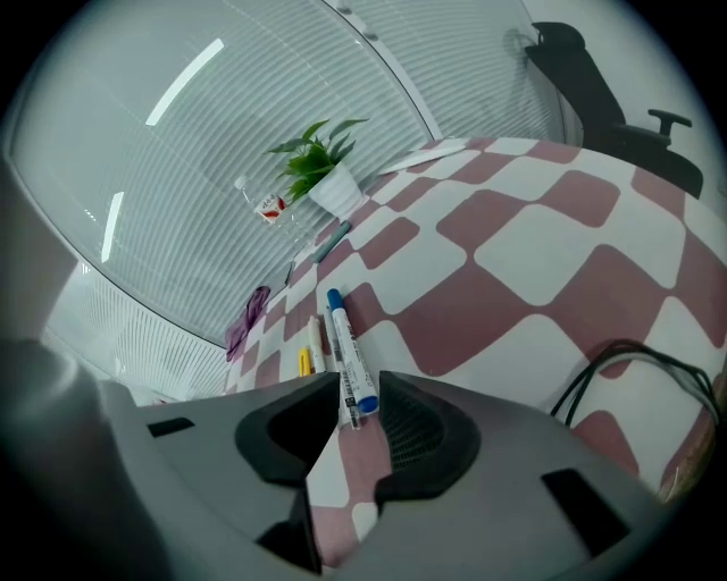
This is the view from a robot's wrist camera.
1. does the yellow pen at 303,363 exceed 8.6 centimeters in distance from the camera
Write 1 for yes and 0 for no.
1
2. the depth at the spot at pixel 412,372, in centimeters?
11.5 centimeters
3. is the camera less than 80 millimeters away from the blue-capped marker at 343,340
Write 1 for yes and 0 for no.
0
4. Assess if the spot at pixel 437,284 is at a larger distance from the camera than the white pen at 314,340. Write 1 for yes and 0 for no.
0
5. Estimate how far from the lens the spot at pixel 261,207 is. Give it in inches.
12.4 inches
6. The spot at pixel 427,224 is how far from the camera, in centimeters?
19.2 centimeters
